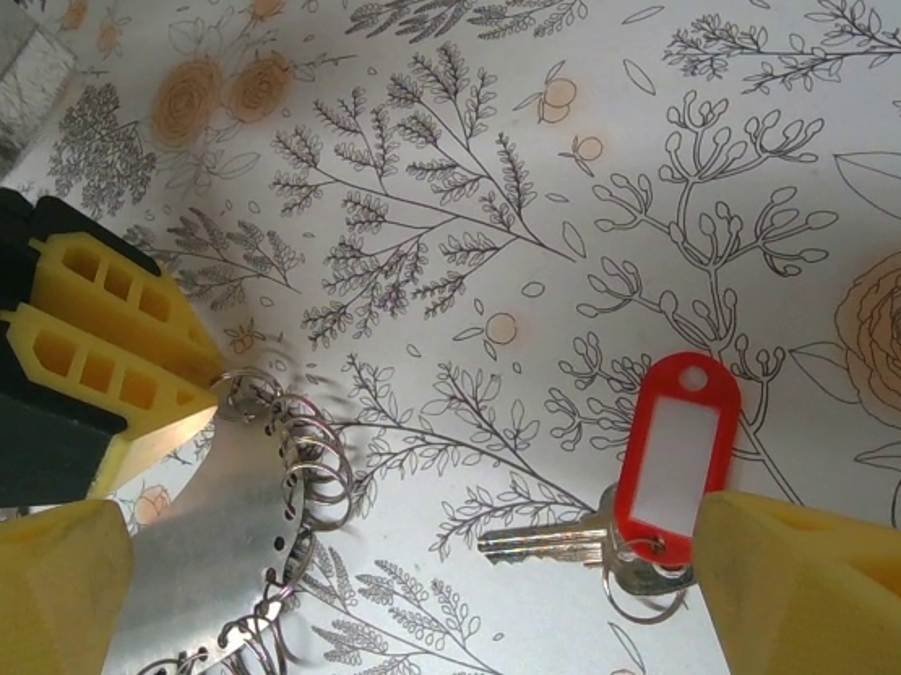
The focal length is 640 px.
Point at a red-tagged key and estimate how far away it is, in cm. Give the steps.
Location: (685, 416)
Opposite edges: (653, 561), (701, 356)
Size in the image = √((701 − 653)² + (561 − 356)²) = 211 px
Physical size ≈ 4.8 cm
Distance from the camera = focal length × physical size / size in the image = 640 × 4.8 / 211 = 14.6 cm
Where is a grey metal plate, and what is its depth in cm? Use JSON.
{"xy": [206, 554], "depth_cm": 21.0}
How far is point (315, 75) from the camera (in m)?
0.231
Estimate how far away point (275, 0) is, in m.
0.251
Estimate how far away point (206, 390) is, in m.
0.184
